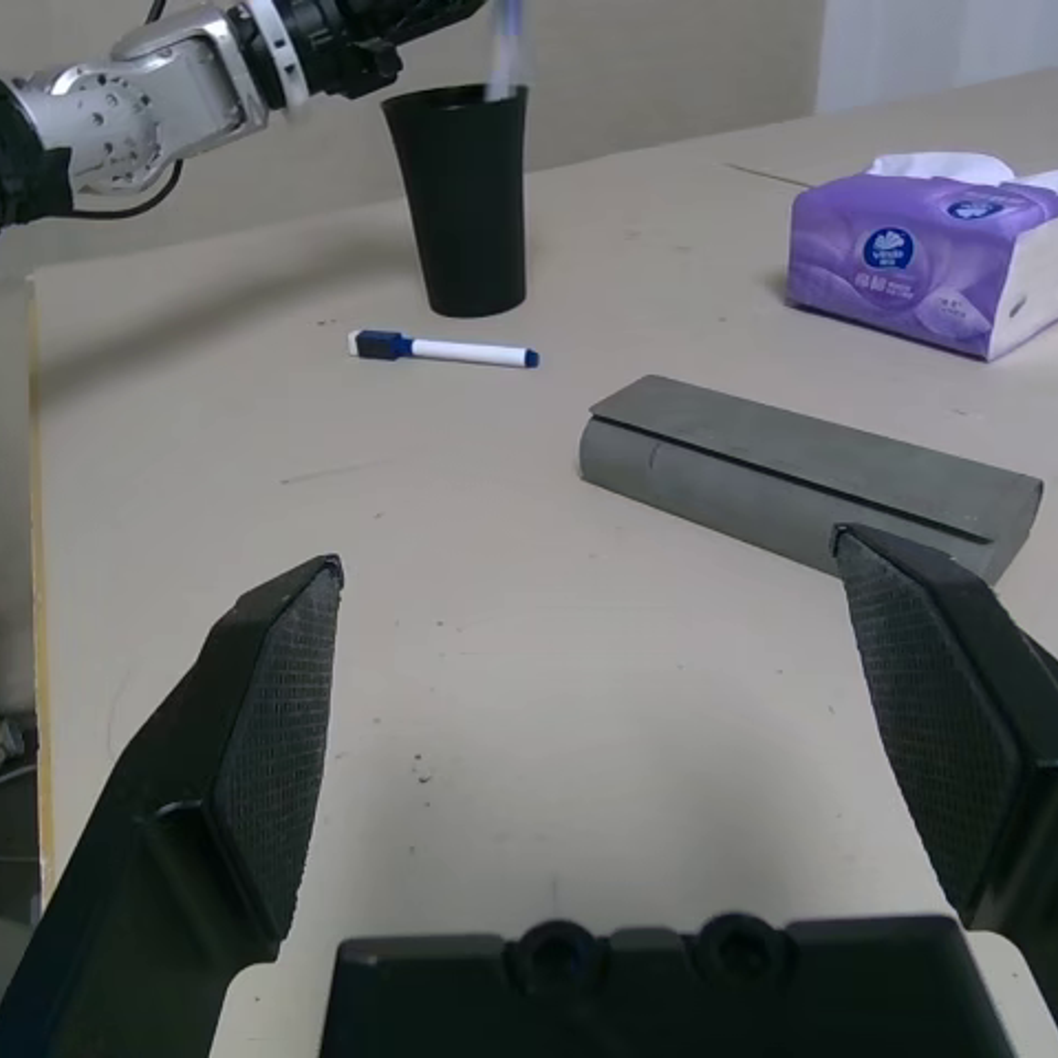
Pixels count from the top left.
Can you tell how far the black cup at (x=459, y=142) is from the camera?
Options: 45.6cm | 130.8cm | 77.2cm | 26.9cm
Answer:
45.6cm
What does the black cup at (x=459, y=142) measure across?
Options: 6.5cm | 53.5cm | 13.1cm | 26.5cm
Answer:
6.5cm
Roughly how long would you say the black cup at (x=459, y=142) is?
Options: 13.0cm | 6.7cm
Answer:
13.0cm
